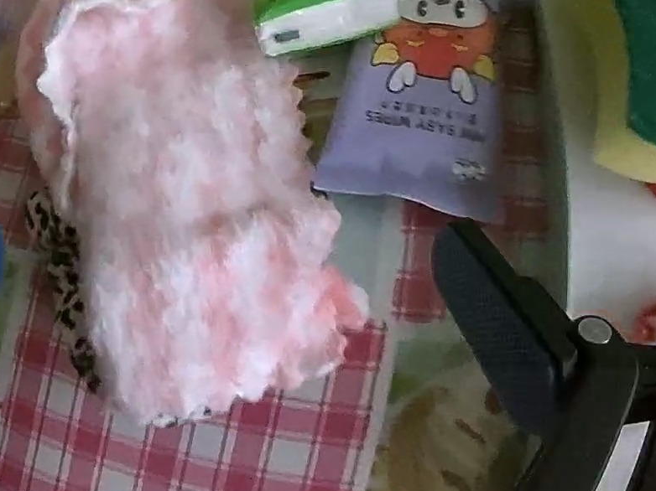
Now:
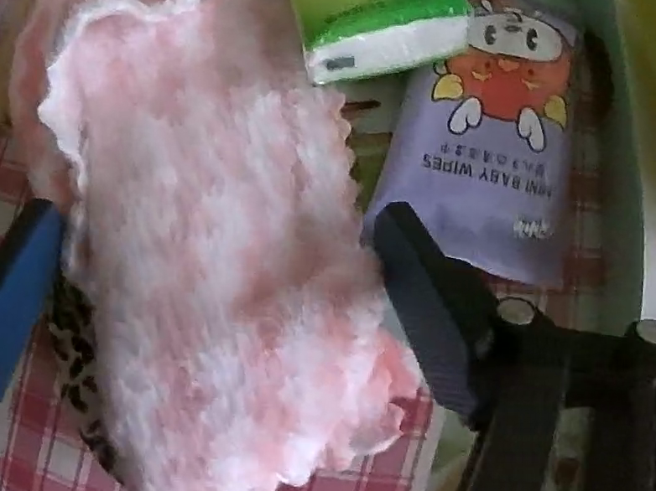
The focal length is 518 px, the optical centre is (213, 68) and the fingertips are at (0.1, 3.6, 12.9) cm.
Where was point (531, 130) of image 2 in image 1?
[462, 86]
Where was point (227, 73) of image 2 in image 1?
[197, 53]
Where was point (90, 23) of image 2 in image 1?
[80, 13]
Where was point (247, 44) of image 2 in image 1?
[215, 31]
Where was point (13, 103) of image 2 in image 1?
[18, 83]
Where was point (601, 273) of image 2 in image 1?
[544, 220]
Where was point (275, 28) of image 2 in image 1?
[238, 16]
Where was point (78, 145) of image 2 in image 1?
[70, 110]
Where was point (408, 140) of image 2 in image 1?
[351, 99]
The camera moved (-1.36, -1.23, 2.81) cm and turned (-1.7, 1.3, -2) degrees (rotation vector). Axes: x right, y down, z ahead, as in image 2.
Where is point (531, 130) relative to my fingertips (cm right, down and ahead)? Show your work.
In image 1: (462, 86)
Lens distortion: too large to triangulate
Estimated depth ≈ 12.3 cm
Right of the camera ≈ 8.8 cm
Down from the camera ≈ 1.7 cm
From the fingertips = (right, down, depth) - fingertips = (8.8, 1.7, 12.3) - (0.1, 3.6, 12.9) = (8.7, -1.9, -0.6) cm
Between the fingers? no
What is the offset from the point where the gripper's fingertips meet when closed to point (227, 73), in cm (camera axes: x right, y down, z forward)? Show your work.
In image 1: (197, 53)
Lens distortion: small
Corrected for the turn = (197, 53) rotated by (1.7, -1.3, 2) degrees = (186, 37)
Parallax in x = 186 - 227 = -41 px
Pixels from centre = 186 - 213 = -27 px
Depth = (focal length × move right - pixels from centre × move ahead) / parallax = (518 × (-1.36) - (-27) × 2.81) / (-41) = (-704.48 - (-75.87)) / (-41) = -628.61 / (-41) = 15.3 cm
Right of the camera = (x - centre x) × depth / focal length = (227 - 213) × 15.3 / 518 = 0.4 cm
Down from the camera = (y - centre y) × depth / focal length = (73 - 68) × 15.3 / 518 = 0.1 cm
From the fingertips = (right, down, depth) - fingertips = (0.4, 0.1, 15.3) - (0.1, 3.6, 12.9) = (0.3, -3.5, 2.4) cm
Between the fingers? no
